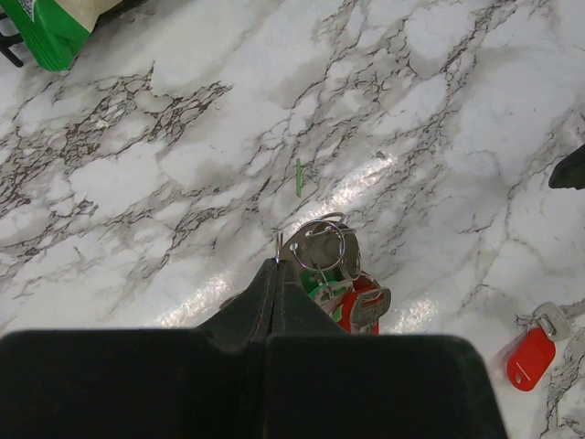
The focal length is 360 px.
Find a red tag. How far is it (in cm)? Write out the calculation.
Position in the image: (533, 357)
Edge pixels: (516, 349), (545, 370)
Size in pixels = √((545 − 516)² + (370 − 349)²) = 36 px
Actual size ≈ 2.3 cm
Distance from the camera = focal length × actual size / size in pixels = 360 × 2.3 / 36 = 23.0 cm
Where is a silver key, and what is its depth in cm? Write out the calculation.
Position in the image: (555, 319)
Edge pixels: (558, 306), (561, 340)
Size in pixels = √((561 − 558)² + (340 − 306)²) = 34 px
Actual size ≈ 2.3 cm
Distance from the camera = focal length × actual size / size in pixels = 360 × 2.3 / 34 = 24.4 cm
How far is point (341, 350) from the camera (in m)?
0.03
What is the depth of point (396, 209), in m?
0.25
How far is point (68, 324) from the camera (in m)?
0.22
